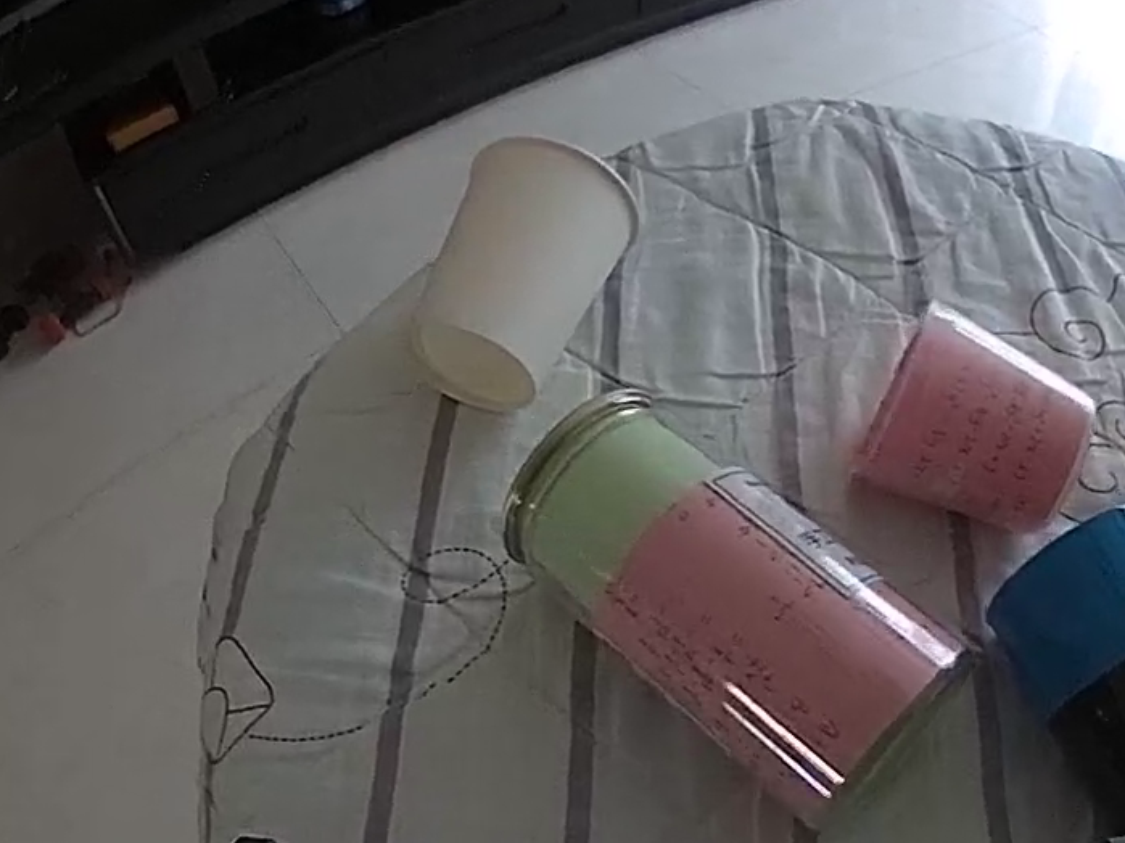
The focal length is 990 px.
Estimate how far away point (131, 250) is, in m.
1.369
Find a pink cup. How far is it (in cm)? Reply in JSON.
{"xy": [976, 430], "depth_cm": 30.3}
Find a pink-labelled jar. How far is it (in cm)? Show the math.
Location: (734, 604)
Edge pixels: (647, 680), (794, 507)
Size in pixels = sqrt((794 - 647)**2 + (680 - 507)**2) = 227 px
True size ~ 6.2 cm
Depth = focal length * true size / size in pixels = 990 * 6.2 / 227 = 27.0 cm
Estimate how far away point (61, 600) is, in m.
1.142
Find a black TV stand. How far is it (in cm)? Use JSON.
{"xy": [234, 37], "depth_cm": 133.3}
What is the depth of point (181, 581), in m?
1.154
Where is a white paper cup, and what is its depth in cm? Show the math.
Location: (538, 240)
Edge pixels: (444, 245), (591, 302)
Size in pixels = sqrt((591 - 444)**2 + (302 - 245)**2) = 158 px
True size ~ 5.8 cm
Depth = focal length * true size / size in pixels = 990 * 5.8 / 158 = 36.3 cm
